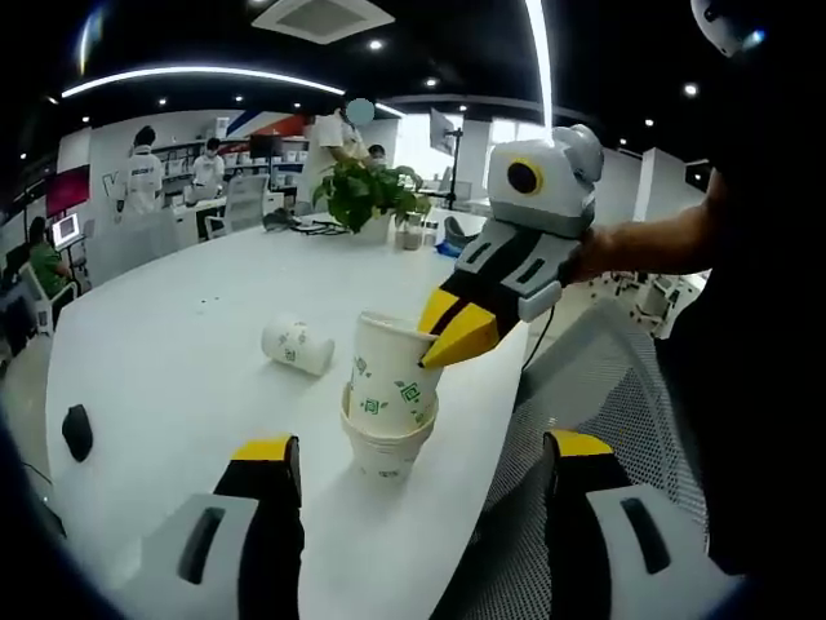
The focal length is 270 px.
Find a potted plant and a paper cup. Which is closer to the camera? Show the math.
Potted plant: pixel (363, 194), depth ≈ 75.7 cm
Paper cup: pixel (394, 393), depth ≈ 16.3 cm
Depths: 16.3 < 75.7
Closer: paper cup
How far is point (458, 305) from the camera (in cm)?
17.0
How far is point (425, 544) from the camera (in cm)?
16.9
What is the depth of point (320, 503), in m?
0.19
